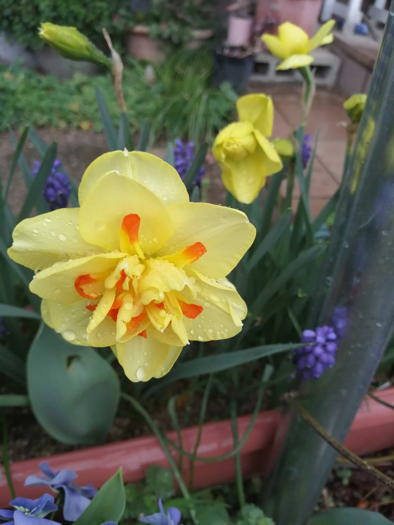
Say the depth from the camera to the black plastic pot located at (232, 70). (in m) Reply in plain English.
Roughly 1.86 m from the viewpoint.
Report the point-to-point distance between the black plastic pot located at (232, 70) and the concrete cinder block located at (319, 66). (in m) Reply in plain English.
Roughly 0.43 m in a straight line.
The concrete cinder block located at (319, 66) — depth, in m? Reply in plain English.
2.06 m, roughly.
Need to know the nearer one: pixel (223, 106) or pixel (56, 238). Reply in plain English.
It's pixel (56, 238).
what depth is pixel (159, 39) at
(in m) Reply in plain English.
Pixel (159, 39) sits about 2.02 m away.
